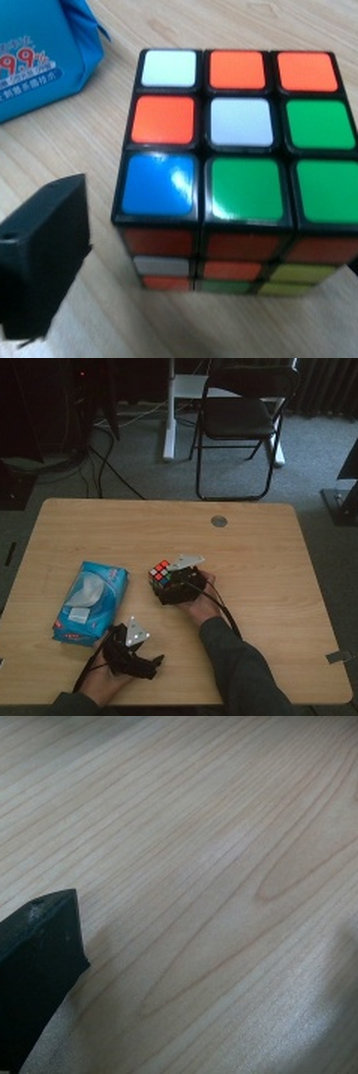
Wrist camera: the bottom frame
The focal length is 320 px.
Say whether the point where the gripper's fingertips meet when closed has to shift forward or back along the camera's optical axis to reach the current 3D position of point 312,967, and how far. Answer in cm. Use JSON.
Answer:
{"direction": "back", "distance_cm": 1.8}

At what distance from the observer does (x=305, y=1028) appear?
88 mm

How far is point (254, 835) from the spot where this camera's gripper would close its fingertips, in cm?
3.1

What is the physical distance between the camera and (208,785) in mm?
128

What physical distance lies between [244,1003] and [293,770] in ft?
0.310

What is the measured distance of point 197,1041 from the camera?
0.088 meters

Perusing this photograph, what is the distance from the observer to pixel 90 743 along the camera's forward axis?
0.140 meters

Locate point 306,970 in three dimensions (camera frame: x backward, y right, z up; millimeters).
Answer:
(-95, 38, -23)

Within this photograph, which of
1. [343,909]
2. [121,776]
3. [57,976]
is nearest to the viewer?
[57,976]

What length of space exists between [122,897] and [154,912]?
0.012 metres

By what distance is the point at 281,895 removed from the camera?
0.346ft

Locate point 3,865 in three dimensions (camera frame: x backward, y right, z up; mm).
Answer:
(-116, -60, 10)

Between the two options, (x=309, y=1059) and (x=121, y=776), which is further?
(x=121, y=776)

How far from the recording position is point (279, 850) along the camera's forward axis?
0.113m

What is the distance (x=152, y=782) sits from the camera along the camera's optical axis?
0.424 feet

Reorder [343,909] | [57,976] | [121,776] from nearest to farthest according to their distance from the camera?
[57,976] < [343,909] < [121,776]

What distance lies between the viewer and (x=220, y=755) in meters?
0.134

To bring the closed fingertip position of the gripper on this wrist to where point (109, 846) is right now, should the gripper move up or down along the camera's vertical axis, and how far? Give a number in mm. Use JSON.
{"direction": "up", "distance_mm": 25}

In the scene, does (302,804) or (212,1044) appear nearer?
(212,1044)

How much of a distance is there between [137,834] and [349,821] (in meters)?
0.079

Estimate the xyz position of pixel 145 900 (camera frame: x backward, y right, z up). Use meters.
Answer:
(-0.107, -0.011, -0.002)

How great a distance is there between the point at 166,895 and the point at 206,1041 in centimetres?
4.6

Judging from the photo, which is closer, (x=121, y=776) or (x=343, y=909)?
(x=343, y=909)

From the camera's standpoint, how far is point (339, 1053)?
8.4cm

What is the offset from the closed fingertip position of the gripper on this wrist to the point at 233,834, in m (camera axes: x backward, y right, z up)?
(-0.004, 0.003, 0.030)

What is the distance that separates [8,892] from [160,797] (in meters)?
0.064

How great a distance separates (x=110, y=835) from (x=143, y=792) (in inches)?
0.90
